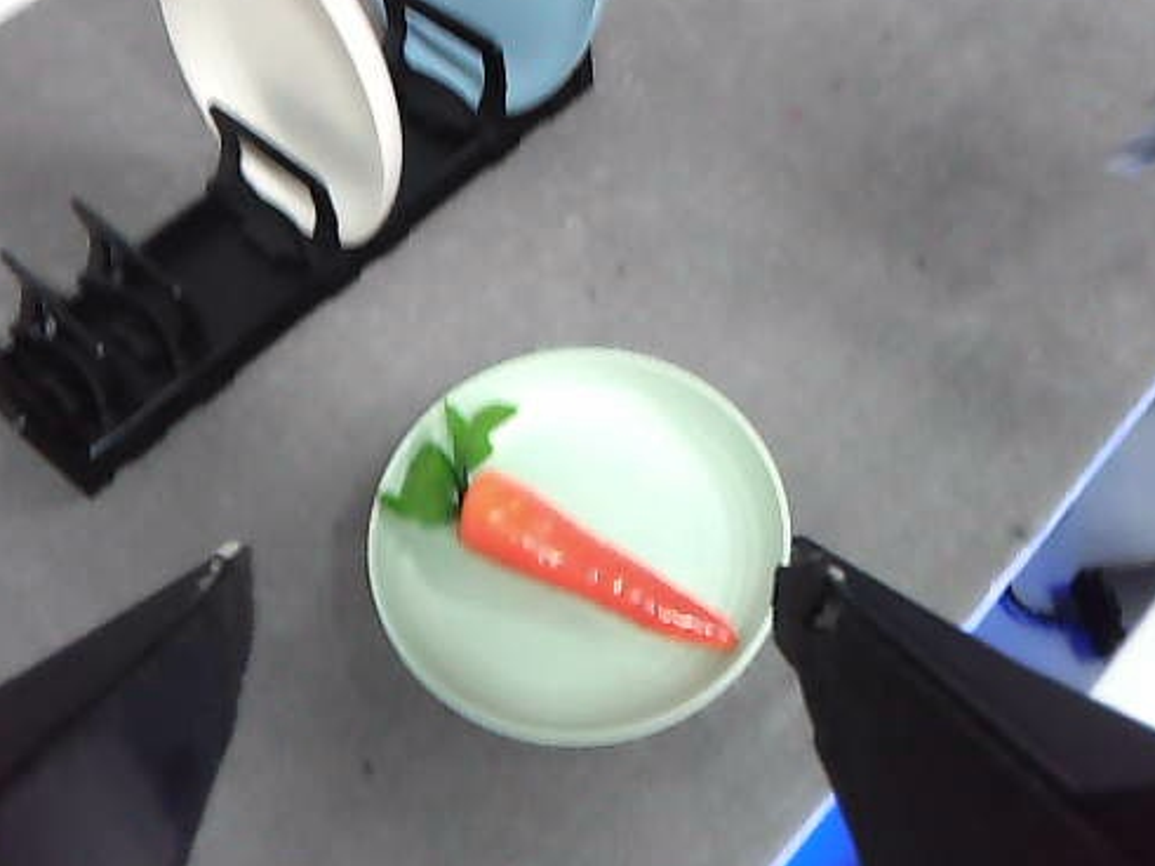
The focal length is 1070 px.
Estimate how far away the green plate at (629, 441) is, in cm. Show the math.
Real span ≈ 19.8 cm
Opposite edges: (472, 718), (697, 380)
Span in the image = sqrt((697 - 472)^2 + (718 - 380)^2) = 406 px
Distance from the camera = focal length * real span / span in the image = 1070 * 19.8 / 406 = 52.2 cm
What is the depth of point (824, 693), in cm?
11.8
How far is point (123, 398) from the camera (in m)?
0.584
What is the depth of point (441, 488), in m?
0.532
